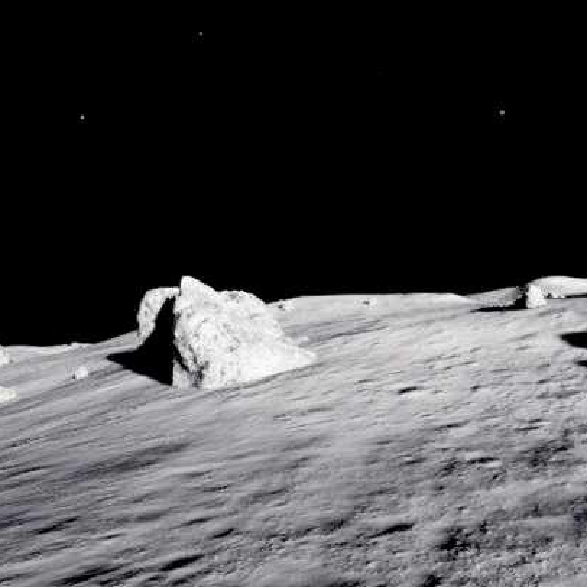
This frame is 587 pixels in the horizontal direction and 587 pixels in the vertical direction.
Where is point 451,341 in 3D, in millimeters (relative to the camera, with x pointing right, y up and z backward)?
(10348, -3136, -29920)

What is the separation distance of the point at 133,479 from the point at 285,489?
4.82 m

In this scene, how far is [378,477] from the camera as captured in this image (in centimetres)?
1171

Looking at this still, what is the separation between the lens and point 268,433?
1731cm

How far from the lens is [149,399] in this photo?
2839 cm

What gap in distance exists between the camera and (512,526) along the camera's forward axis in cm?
842

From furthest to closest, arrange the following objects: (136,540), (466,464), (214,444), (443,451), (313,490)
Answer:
(214,444) → (443,451) → (466,464) → (313,490) → (136,540)

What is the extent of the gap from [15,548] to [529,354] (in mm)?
24073

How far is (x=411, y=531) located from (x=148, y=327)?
35.8 m

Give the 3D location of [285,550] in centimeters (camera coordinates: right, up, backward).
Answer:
(-11, -435, -834)

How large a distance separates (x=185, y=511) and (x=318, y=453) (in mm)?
4578

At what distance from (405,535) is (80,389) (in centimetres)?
3774

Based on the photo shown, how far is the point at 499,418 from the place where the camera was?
634 inches

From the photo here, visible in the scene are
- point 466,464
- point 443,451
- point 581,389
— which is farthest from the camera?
point 581,389

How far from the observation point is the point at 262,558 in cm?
810

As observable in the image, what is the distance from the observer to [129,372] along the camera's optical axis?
42.4 m

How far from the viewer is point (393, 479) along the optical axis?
11510mm

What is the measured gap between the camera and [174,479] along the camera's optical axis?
1326 centimetres

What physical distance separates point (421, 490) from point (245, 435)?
812 centimetres

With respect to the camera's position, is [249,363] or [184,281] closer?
[249,363]

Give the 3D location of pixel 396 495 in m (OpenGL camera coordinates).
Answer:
(2.31, -4.42, -10.51)

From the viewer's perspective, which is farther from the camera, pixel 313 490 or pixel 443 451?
pixel 443 451

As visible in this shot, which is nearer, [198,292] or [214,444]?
[214,444]
